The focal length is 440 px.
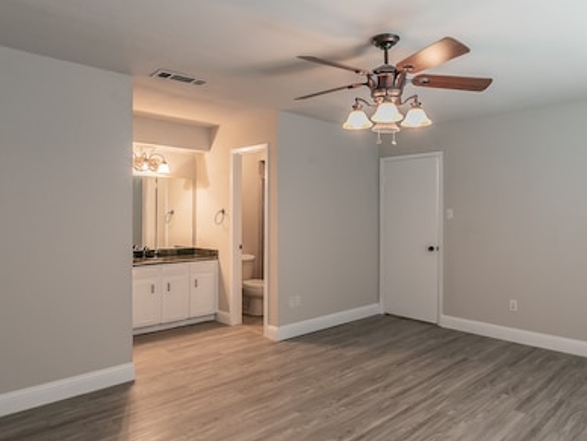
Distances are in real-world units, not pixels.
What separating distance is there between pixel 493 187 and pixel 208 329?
12.1 feet

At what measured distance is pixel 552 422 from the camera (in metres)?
2.84

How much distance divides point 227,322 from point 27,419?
2.64 metres

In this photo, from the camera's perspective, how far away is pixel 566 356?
4.08 meters

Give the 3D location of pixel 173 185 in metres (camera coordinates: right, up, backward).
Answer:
(-1.60, 0.47, -5.94)

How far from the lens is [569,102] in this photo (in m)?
4.12

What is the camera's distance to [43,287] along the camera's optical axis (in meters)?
3.28

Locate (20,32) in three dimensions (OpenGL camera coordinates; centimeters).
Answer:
(-171, 118, -282)

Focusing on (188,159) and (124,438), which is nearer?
(124,438)

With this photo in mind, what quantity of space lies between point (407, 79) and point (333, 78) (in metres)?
0.99

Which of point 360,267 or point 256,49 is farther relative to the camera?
point 360,267

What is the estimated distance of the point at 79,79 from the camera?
341 cm

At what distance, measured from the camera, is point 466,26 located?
2528 millimetres

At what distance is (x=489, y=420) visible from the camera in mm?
2887

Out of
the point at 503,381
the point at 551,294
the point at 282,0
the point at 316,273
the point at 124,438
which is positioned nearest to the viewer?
the point at 282,0

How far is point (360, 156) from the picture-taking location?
5.61m

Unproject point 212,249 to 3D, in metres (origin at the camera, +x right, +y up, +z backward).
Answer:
(-1.03, -0.37, -5.70)

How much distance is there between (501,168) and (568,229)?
3.02ft

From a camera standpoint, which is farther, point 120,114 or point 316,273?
point 316,273

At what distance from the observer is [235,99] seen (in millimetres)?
4254

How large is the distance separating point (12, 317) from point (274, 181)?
2629 mm

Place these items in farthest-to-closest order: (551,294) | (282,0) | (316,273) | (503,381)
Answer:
(316,273), (551,294), (503,381), (282,0)

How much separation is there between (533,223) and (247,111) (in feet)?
10.7
